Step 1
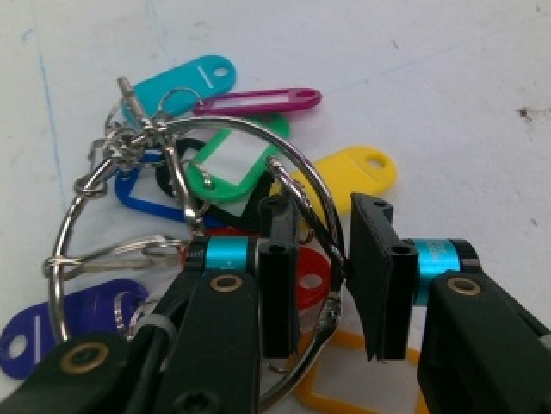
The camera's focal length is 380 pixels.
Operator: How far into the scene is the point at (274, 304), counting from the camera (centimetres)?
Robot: Depth: 7.3 cm.
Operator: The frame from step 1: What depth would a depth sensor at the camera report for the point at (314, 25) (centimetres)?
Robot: That's 16.6 cm.
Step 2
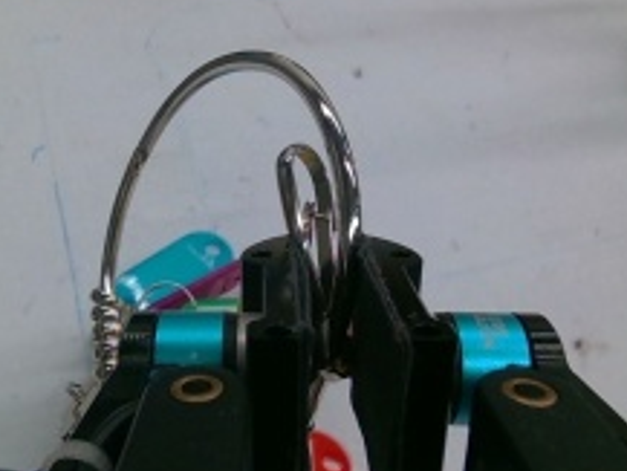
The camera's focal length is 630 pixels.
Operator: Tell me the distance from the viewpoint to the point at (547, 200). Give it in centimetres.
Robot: That's 27.8 cm.
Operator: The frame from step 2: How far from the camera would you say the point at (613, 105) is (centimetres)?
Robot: The point at (613, 105) sits about 32.4 cm away.
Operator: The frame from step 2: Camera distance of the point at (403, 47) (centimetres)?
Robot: 32.3 cm or so.
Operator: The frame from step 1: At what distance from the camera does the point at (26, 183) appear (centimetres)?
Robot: I'd say 14.6 cm.
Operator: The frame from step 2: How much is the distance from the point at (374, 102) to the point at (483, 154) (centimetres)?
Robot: It's about 5.5 cm.
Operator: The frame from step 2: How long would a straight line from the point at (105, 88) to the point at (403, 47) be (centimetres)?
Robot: It comes to 14.8 cm.
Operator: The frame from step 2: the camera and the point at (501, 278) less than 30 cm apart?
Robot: Yes
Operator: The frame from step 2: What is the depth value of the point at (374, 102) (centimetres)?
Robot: That's 29.5 cm.
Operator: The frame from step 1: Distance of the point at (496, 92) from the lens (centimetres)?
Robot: About 14.2 cm from the camera.
